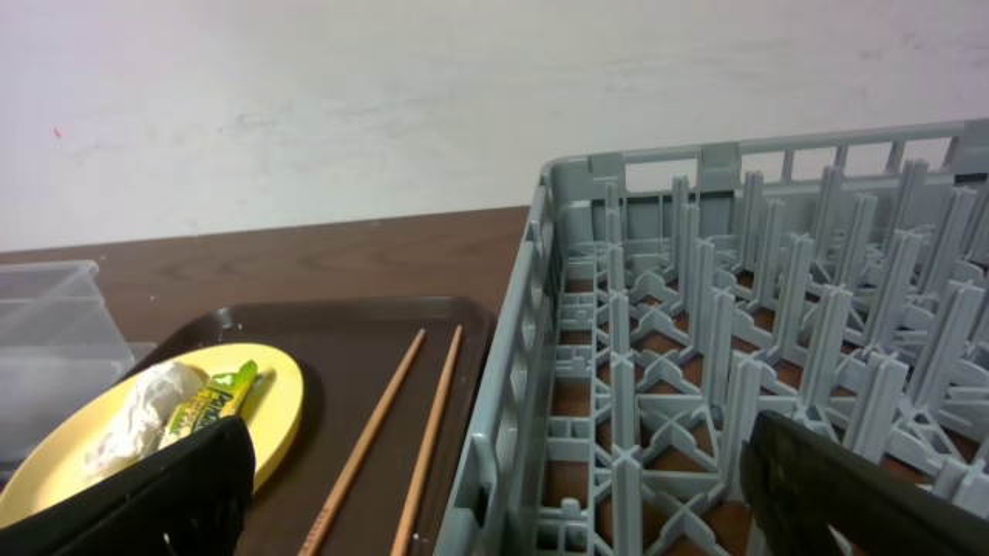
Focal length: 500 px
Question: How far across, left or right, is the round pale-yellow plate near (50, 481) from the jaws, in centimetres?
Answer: 29.1 cm to the left.

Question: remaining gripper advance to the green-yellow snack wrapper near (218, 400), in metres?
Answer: 0.221 m.

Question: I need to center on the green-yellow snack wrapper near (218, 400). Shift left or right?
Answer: Left.

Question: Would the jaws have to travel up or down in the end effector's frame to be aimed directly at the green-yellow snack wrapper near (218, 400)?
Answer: Down.

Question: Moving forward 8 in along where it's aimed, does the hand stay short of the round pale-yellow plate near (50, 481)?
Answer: No.

